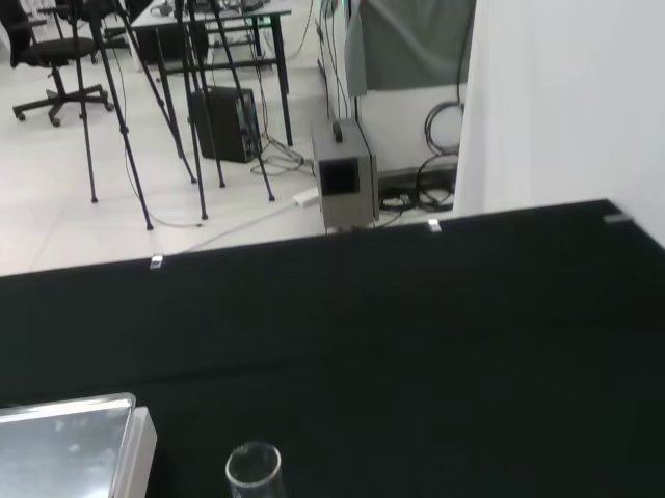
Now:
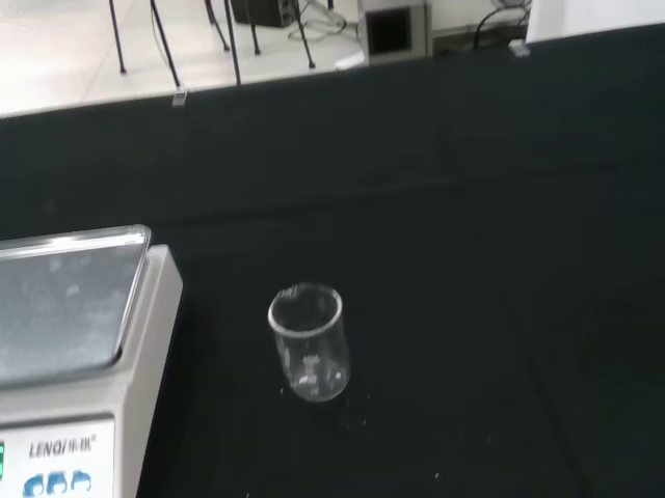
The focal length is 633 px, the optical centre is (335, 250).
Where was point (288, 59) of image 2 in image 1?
[250, 192]
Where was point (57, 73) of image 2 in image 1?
[31, 200]
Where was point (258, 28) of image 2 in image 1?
[223, 162]
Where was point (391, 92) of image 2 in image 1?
[331, 262]
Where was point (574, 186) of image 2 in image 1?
[466, 351]
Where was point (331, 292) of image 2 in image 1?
[273, 449]
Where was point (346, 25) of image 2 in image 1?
[303, 162]
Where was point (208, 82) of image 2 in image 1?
[176, 214]
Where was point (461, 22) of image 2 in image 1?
[404, 165]
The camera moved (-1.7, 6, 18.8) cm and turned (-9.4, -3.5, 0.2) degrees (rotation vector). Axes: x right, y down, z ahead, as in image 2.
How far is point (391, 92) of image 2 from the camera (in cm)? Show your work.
Match in image 1: (331, 262)
Lens distortion: small
Without the rotation = (331, 262) rotated by (9.4, 3.5, -0.2) degrees = (370, 157)
Disparity in y = 157 − 92 = 65 px
Pixels from centre = 157 − 250 = -93 px
Depth = (focal length × move down − pixels from centre × move ahead) ÷ disparity = (633 × 6 − (-93) × 18.8) ÷ 65 = (3798 − (-1748.4)) ÷ 65 = 5546.4 ÷ 65 = 85.3 cm
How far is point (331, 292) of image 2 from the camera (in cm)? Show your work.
Match in image 1: (273, 449)
Lens distortion: small
Without the rotation = (273, 449) rotated by (9.4, 3.5, -0.2) degrees = (314, 339)
Disparity in y = 339 − 292 = 47 px
Pixels from centre = 339 − 250 = 89 px
Depth = (focal length × move down − pixels from centre × move ahead) ÷ disparity = (633 × 6 − 89 × 18.8) ÷ 47 = (3798 − 1673.2) ÷ 47 = 2124.8 ÷ 47 = 45.2 cm
